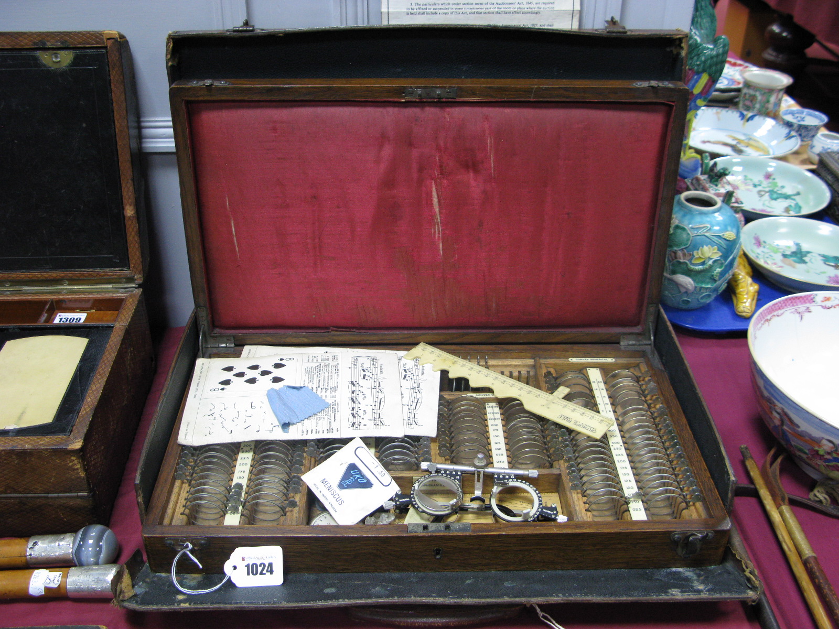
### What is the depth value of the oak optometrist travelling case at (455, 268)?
996 mm

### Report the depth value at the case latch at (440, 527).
815 mm

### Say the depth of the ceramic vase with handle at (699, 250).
1096 mm

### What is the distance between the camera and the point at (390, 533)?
810 mm

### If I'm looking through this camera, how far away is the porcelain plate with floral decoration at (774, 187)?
1372 mm

